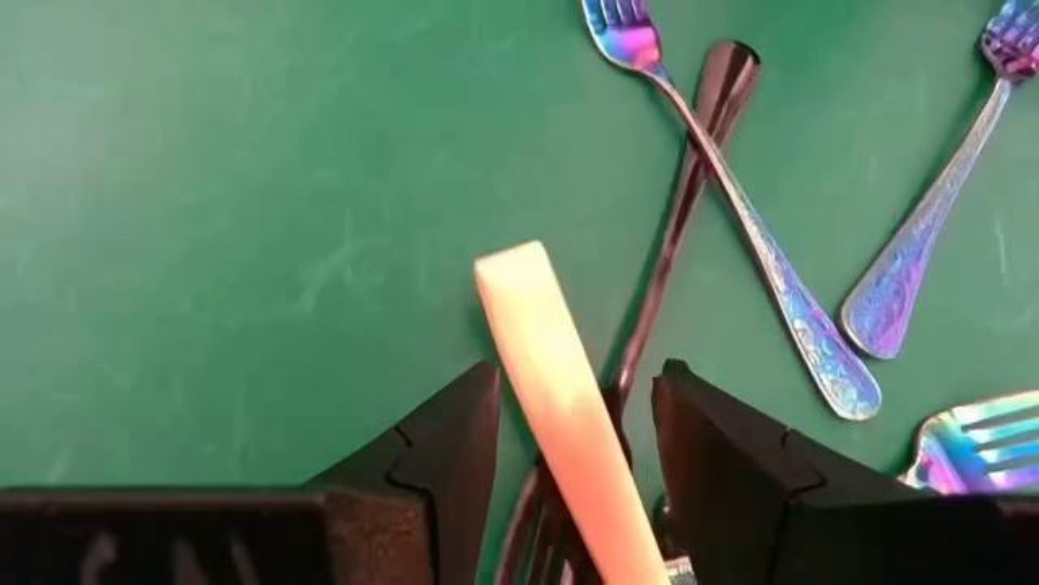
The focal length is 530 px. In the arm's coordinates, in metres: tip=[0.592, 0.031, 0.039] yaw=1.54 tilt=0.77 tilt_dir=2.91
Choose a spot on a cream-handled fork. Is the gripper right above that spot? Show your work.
Cream-handled fork: pixel (559, 424)
Spot straight below the gripper: (554, 401)
Offset right in the picture: about 0.002 m
Offset up in the picture: about -0.005 m
Picture right, in the arm's axes = (cos(yaw), sin(yaw)) = (cos(1.54), sin(1.54)) = (0.031, 1.000)
Picture up, in the arm's axes = (-sin(yaw), cos(yaw)) = (-1.000, 0.031)
Move = offset right * picture right + offset up * picture up = 0.002 * (0.031, 1.000) + (-0.005) * (-1.000, 0.031) = (0.005, 0.002) m
New position = tip + move = (0.592, 0.031) + (0.005, 0.002) = (0.597, 0.033) m
Length of the move = sqrt(0.005^2 + 0.002^2) = 0.005 m
Lined up (within 0.02 m)? 0.005 < 0.02, so yes
